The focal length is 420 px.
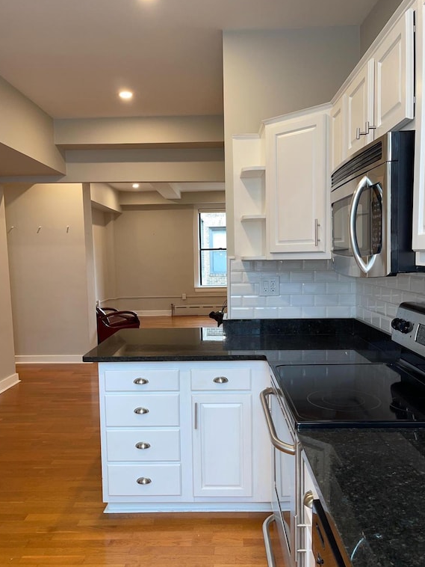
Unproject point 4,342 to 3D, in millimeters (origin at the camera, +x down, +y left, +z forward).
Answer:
(634, 2236, 4558)

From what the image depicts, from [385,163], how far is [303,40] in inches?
66.1

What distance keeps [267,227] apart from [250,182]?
0.37 meters

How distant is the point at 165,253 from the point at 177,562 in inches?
308

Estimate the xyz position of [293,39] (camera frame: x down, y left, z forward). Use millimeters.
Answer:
(-1478, -490, 2615)

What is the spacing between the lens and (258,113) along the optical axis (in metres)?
2.64

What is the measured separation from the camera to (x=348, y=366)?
1.84m

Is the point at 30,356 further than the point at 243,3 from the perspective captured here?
Yes

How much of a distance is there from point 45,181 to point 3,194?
61 centimetres

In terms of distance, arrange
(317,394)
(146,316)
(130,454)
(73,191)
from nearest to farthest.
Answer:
(317,394), (130,454), (73,191), (146,316)

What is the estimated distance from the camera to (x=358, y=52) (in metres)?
2.59

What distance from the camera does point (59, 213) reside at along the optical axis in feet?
17.1

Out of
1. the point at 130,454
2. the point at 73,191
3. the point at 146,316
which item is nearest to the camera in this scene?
the point at 130,454

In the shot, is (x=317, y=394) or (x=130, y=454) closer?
(x=317, y=394)

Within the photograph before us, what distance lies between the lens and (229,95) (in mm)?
2642

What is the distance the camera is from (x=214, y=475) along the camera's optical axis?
2152 millimetres

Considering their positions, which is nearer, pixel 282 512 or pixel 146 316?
pixel 282 512

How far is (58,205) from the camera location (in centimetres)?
520

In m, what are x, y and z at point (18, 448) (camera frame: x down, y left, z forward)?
(1.19, 1.41, 3.04)

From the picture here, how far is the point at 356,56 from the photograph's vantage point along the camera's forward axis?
2.59m

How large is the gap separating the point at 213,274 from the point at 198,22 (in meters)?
7.09

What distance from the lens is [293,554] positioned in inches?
51.5

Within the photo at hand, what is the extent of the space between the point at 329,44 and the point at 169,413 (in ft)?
7.69
